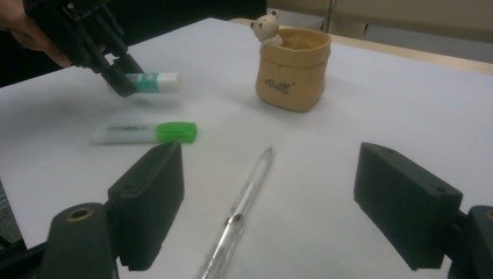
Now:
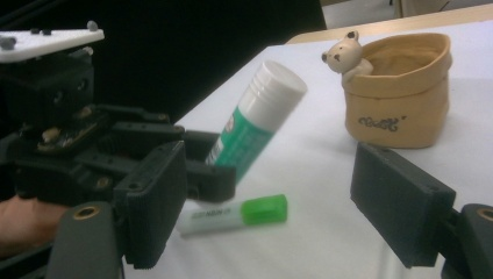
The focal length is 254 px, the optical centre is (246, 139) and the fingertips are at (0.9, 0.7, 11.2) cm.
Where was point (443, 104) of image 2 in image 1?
[319, 82]
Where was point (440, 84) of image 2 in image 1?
[319, 66]
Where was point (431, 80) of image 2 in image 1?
[314, 61]
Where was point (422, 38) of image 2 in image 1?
[318, 35]
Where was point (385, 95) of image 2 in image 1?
[285, 64]
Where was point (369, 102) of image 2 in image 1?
[274, 67]
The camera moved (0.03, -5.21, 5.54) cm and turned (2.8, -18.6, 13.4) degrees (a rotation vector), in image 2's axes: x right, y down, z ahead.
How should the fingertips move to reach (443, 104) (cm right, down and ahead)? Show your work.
Same point in image 1: (319, 82)
Lens distortion: small
Without the rotation = (319, 82) rotated by (-2.8, 18.6, -13.4) degrees = (402, 59)
Parallax in y = 59 - 104 = -45 px
Pixels from centre = 59 - 139 = -80 px
Depth = (focal length · move down - pixels from centre · move ahead) / parallax = (254 · (-5.21) - (-80) · 5.54) / (-45) = (-1323.34 - (-443.2)) / (-45) = -880.14 / (-45) = 19.6 cm
Right of the camera ≈ 15.5 cm
Down from the camera ≈ -2.8 cm
From the fingertips = (right, down, depth) - fingertips = (15.5, -2.8, 19.6) - (0.9, 0.7, 11.2) = (14.6, -3.5, 8.4) cm
Between the fingers? no
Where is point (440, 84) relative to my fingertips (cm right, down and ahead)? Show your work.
Same point in image 1: (319, 66)
Lens distortion: small
Without the rotation = (319, 66) rotated by (-2.8, 18.6, -13.4) degrees = (397, 42)
Parallax in x = 397 - 440 = -43 px
Pixels from centre = 397 - 246 = 151 px
Depth = (focal length · move right - pixels from centre · move ahead) / parallax = (254 · 0.03 - 151 · 5.54) / (-43) = (7.62 - 836.54) / (-43) = -828.92 / (-43) = 19.3 cm
Right of the camera ≈ 14.9 cm
Down from the camera ≈ -4.3 cm
From the fingertips = (right, down, depth) - fingertips = (14.9, -4.3, 19.3) - (0.9, 0.7, 11.2) = (14.0, -5.0, 8.1) cm
Between the fingers? no
